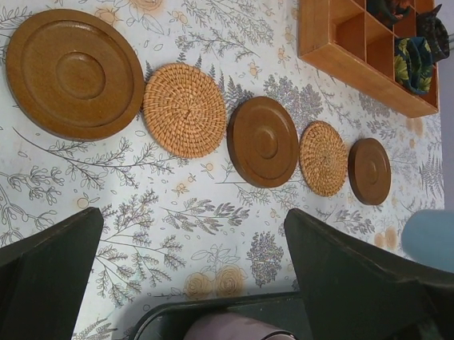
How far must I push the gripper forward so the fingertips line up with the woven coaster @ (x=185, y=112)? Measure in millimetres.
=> 167 millimetres
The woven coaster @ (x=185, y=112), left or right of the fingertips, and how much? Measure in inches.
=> 0.4 inches to the left
